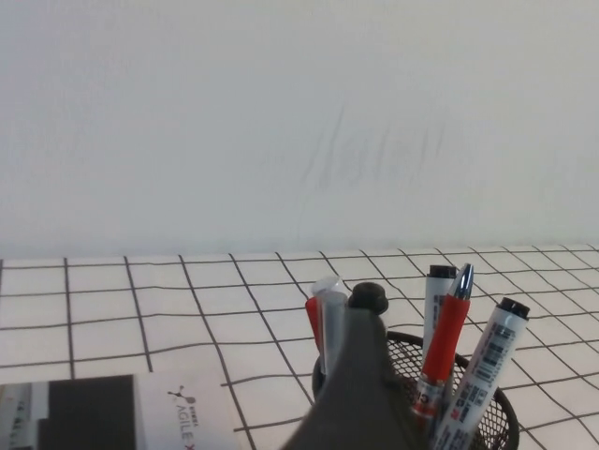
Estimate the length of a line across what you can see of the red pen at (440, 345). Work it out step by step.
Real size ≈ 1.1 cm
Endpoints: (431, 342), (455, 350)
Size in pixels = √((455 − 431)² + (350 − 342)²) = 25 px
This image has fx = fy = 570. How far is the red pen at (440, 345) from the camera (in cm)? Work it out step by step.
Distance from the camera = focal length × real size ÷ size in pixels = 570 × 1.1 ÷ 25 = 25.1 cm
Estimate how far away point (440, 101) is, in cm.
57.6
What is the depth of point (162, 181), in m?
0.512
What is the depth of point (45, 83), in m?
0.428
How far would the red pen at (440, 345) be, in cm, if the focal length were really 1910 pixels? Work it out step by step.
Distance from the camera = focal length × real size ÷ size in pixels = 1910 × 1.1 ÷ 25 = 84.0 cm
